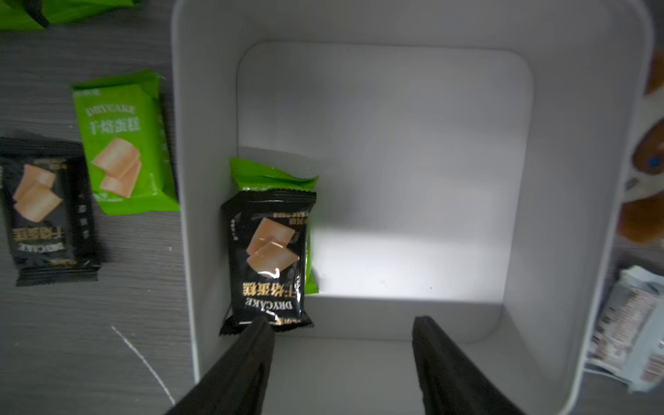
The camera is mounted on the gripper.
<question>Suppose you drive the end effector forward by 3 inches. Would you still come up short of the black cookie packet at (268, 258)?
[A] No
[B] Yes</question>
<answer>A</answer>
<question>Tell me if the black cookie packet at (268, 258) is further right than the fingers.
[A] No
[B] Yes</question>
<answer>A</answer>
